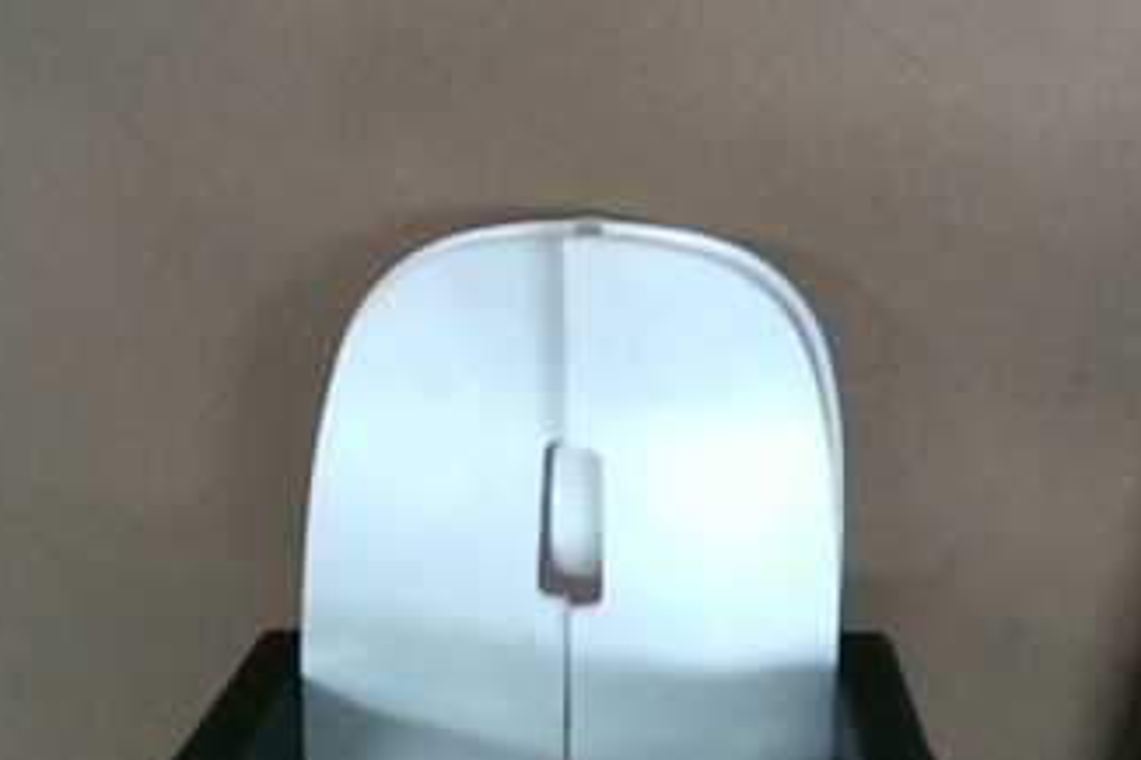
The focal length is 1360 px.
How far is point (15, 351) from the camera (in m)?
0.157
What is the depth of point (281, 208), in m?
0.153
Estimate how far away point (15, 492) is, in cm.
16.0
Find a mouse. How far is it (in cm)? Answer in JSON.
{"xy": [572, 600], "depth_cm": 13.8}
